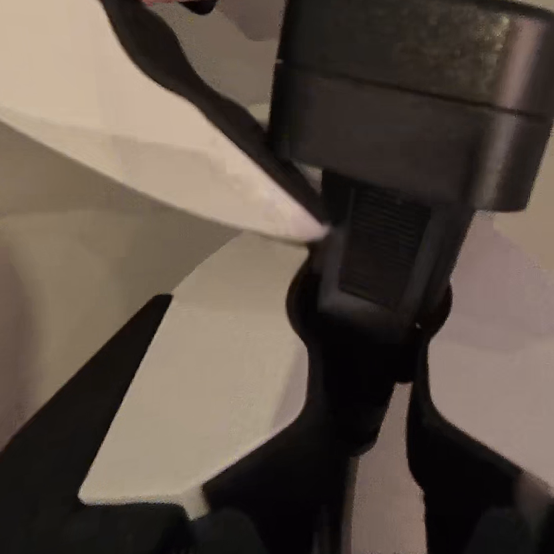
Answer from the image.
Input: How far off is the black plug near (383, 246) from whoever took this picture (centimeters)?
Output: 7.9 centimeters
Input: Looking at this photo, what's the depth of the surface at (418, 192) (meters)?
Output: 0.064 meters
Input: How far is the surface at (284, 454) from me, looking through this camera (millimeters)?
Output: 73 millimeters
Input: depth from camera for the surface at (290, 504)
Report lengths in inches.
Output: 3.1 inches
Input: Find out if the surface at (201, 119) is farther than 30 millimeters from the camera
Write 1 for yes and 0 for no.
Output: 1
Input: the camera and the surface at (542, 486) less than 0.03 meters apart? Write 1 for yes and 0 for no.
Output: 0
